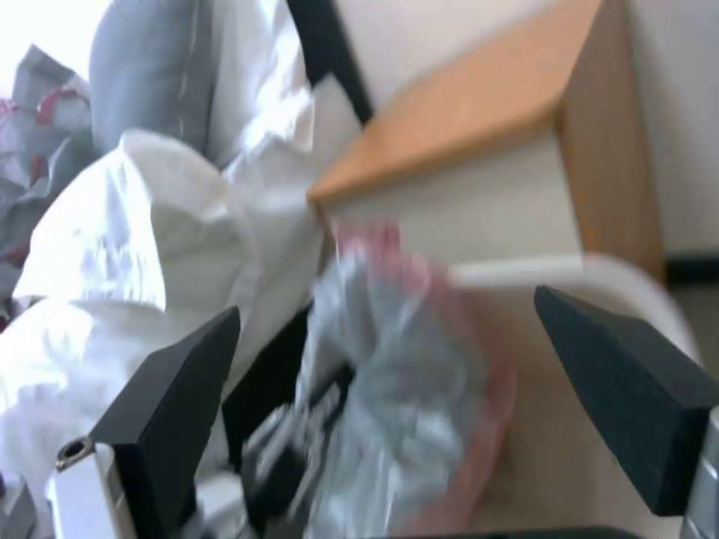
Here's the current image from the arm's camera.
Could you check if the spot at (x=690, y=166) is closer to the camera than 20 cm? True or false?
False.
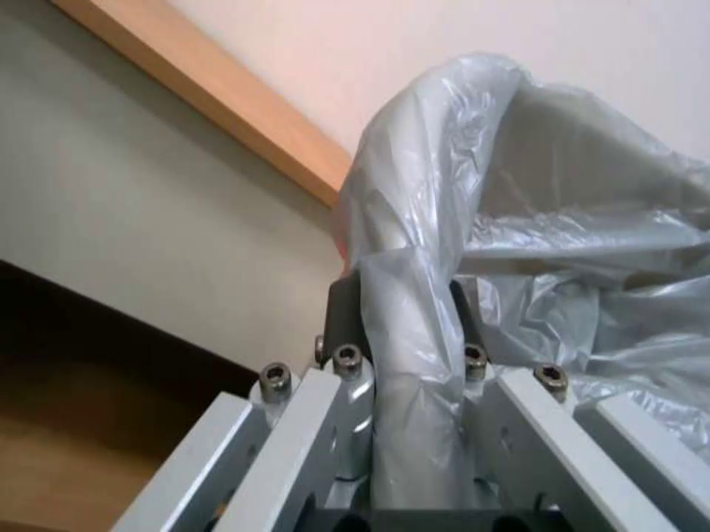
Could you check if the spot at (x=57, y=228) is closer to the camera than 10 cm? True or false?
False.
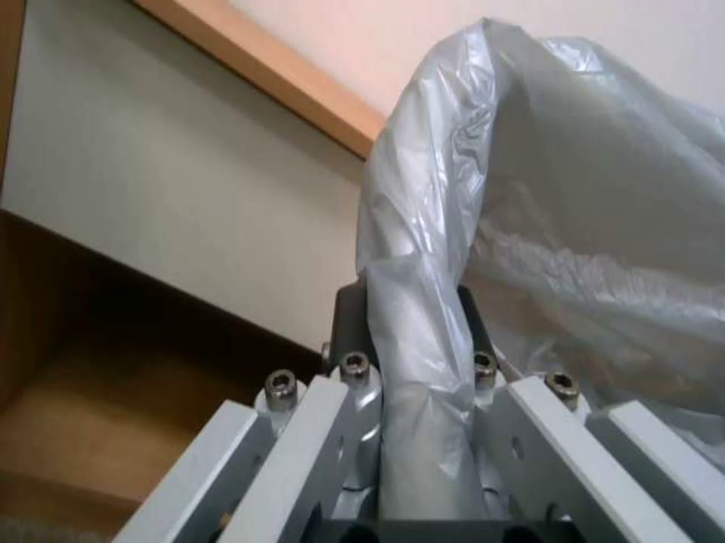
Could you check if the spot at (x=87, y=351) is closer to the camera than 20 cm? True or false?
False.
